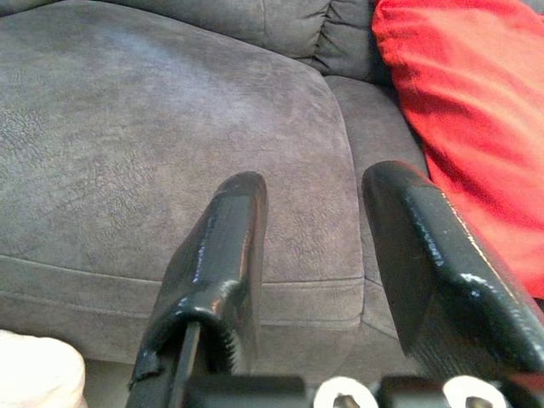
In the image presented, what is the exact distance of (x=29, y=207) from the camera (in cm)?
26.8

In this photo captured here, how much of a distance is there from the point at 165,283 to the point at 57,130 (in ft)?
0.973

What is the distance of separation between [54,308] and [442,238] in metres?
0.331

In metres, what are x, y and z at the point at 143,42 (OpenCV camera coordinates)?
(-0.167, -0.201, 0.453)

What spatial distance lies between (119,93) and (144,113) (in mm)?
37

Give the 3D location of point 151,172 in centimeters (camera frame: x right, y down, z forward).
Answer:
(-10.4, -2.0, 30.2)

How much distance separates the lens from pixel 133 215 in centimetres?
28.5

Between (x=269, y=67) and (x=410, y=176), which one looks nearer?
(x=410, y=176)

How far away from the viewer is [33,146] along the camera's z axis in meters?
0.284

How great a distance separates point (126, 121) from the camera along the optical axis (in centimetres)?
32.3

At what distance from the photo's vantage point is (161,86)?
0.374 metres

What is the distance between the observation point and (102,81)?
0.352 meters

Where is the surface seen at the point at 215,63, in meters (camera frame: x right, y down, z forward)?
(-0.075, -0.179, 0.467)

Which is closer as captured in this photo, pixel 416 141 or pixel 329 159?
pixel 329 159

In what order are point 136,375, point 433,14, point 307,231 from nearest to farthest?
1. point 136,375
2. point 307,231
3. point 433,14

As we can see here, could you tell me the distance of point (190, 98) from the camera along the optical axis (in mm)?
376

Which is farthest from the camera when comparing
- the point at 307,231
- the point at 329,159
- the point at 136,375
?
the point at 329,159

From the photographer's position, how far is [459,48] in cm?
50.4

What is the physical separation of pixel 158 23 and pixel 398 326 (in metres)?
0.594

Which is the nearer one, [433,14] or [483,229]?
[483,229]

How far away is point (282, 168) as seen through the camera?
14.03 inches

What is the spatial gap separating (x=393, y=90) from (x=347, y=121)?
174 millimetres

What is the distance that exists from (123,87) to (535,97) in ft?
1.604
